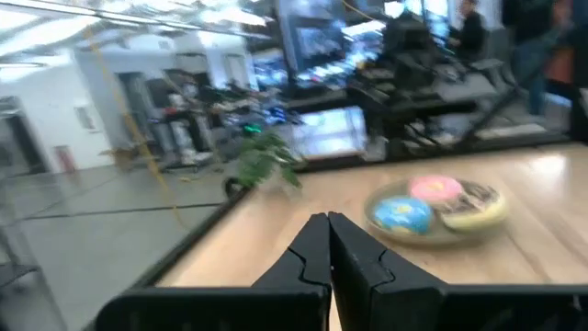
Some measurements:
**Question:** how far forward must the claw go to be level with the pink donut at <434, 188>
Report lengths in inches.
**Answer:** 13.0 in

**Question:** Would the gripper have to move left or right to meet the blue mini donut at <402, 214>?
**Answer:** right

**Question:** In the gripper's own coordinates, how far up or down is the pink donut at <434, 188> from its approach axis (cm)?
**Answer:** 13.4 cm down

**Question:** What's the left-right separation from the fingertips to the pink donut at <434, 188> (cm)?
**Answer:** 20.5 cm right

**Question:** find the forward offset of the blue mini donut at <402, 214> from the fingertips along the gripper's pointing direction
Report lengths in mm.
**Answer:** 283 mm

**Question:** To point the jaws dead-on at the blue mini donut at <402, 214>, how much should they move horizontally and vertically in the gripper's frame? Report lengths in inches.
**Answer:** 5.6 in right; 6.0 in down

